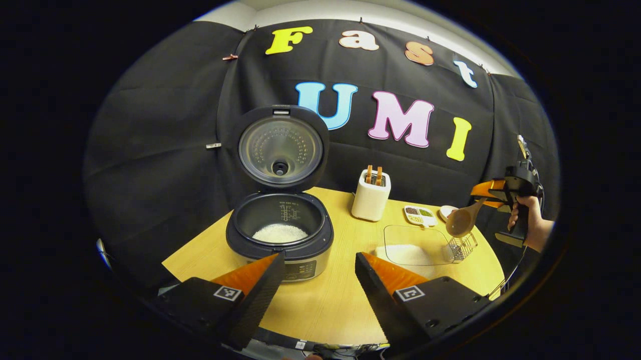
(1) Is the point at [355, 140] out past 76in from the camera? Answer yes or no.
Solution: No
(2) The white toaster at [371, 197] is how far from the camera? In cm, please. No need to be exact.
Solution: 55cm
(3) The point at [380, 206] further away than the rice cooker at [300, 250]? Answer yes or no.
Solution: Yes
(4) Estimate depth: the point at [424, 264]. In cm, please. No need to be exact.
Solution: 35cm
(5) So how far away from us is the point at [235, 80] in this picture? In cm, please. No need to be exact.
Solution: 72cm
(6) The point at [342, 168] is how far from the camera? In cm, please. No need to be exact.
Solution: 84cm
